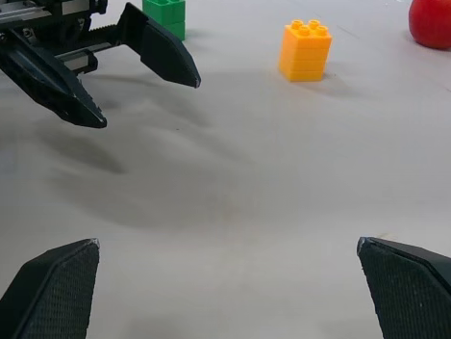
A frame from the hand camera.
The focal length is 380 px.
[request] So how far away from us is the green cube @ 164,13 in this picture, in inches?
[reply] Somewhere near 14 in.
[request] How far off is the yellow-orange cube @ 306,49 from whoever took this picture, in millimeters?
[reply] The camera is 314 mm from the yellow-orange cube @ 306,49.
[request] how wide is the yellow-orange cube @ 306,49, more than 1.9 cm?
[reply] Yes
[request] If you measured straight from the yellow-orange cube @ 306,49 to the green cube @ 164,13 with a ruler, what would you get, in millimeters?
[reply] I get 140 mm.
